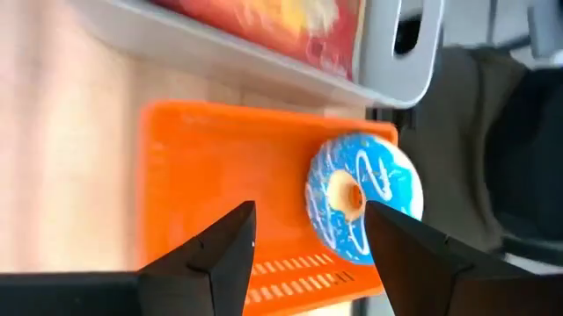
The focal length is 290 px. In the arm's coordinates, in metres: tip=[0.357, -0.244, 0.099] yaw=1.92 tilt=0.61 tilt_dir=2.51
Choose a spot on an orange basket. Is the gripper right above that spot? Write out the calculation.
Orange basket: pixel (227, 154)
Going straight down, the gripper lands at: (227, 186)
Error right in the image ≈ 0.000 m
Error up in the image ≈ 0.022 m
Image right, in the arm's axes = (cos(yaw), sin(yaw)) = (cos(1.92), sin(1.92)) = (-0.342, 0.940)
Image up, in the arm's axes = (-sin(yaw), cos(yaw)) = (-0.940, -0.342)
Move = error right × image right + error up × image up = 0.000 × (-0.342, 0.940) + 0.022 × (-0.940, -0.342) = (-0.021, -0.008) m
New position = tip + move = (0.357, -0.244) + (-0.021, -0.008) = (0.336, -0.252) m
Length of the move = √((-0.021)² + (-0.008)²) = 0.022 m
Lined up (within 0.02 m)? 0.022 ≥ 0.02, so no
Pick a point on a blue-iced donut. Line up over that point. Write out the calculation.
Blue-iced donut: pixel (358, 161)
Going straight down, the gripper lands at: (227, 186)
Error right in the image ≈ 0.057 m
Error up in the image ≈ 0.017 m
Image right, in the arm's axes = (cos(yaw), sin(yaw)) = (cos(1.92), sin(1.92)) = (-0.342, 0.940)
Image up, in the arm's axes = (-sin(yaw), cos(yaw)) = (-0.940, -0.342)
Move = error right × image right + error up × image up = 0.057 × (-0.342, 0.940) + 0.017 × (-0.940, -0.342) = (-0.035, 0.048) m
New position = tip + move = (0.357, -0.244) + (-0.035, 0.048) = (0.322, -0.196) m
Length of the move = √((-0.035)² + 0.048²) = 0.059 m
Lined up already (within 0.02 m)? 0.059 ≥ 0.02, so no
